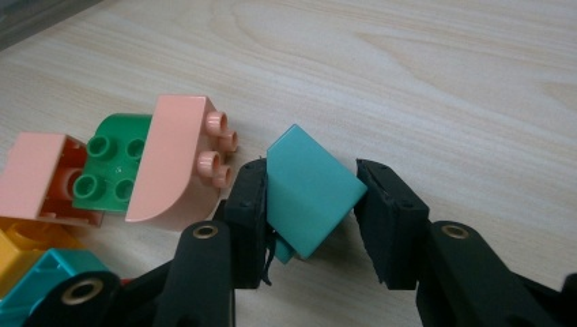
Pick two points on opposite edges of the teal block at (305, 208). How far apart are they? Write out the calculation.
True size ≈ 2.6 cm
Endpoints: (267, 175), (332, 231)
Apparent size = √((332 − 267)² + (231 − 175)²) = 86 px
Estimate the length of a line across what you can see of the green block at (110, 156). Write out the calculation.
True size ≈ 4.0 cm
Endpoints: (97, 209), (122, 114)
Apparent size = √((122 − 97)² + (209 − 114)²) = 98 px
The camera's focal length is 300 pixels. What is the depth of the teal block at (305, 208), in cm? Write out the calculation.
Depth = focal length × true size / apparent size = 300 × 2.6 / 86 = 9.1 cm
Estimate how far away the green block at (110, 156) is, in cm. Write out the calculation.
Depth = focal length × true size / apparent size = 300 × 4.0 / 98 = 12.2 cm
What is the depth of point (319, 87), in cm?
14.1
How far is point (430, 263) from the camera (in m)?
0.065
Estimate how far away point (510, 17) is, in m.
0.144
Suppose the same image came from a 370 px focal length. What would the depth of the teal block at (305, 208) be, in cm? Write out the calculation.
Depth = focal length × true size / apparent size = 370 × 2.6 / 86 = 11.2 cm
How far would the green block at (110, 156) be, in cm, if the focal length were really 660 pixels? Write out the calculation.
Depth = focal length × true size / apparent size = 660 × 4.0 / 98 = 26.9 cm
